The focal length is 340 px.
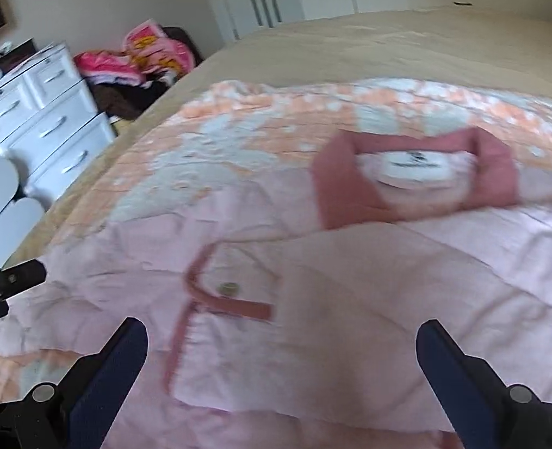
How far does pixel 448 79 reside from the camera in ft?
1.863

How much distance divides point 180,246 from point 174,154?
275 millimetres

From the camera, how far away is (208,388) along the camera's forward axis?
0.644 ft

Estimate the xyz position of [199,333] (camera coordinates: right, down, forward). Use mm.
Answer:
(-53, 75, 218)

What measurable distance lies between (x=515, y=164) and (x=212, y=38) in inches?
125.71

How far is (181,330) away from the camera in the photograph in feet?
0.745

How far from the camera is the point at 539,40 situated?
73.9cm

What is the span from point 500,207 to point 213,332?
0.274 m

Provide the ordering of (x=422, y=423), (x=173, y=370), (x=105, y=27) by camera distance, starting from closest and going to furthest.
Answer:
(x=422, y=423)
(x=173, y=370)
(x=105, y=27)

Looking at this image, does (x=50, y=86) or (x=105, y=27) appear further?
(x=105, y=27)

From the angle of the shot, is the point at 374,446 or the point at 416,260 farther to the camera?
the point at 416,260

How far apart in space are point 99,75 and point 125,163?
3.808ft

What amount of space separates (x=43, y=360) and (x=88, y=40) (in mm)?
1987

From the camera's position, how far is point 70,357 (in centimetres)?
29.5

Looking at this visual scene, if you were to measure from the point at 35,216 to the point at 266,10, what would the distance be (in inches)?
104.03

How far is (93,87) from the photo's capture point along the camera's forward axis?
53.42 inches

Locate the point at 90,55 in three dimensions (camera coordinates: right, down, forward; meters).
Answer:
(-0.952, -0.863, 1.353)

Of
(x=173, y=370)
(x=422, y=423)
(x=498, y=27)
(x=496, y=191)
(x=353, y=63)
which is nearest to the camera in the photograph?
(x=422, y=423)

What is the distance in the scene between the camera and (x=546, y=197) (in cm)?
25.5

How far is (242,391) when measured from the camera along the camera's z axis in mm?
193

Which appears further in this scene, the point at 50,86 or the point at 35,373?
the point at 50,86

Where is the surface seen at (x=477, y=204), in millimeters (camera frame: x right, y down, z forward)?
(191, -19, 275)

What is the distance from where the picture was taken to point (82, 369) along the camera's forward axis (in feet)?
0.249
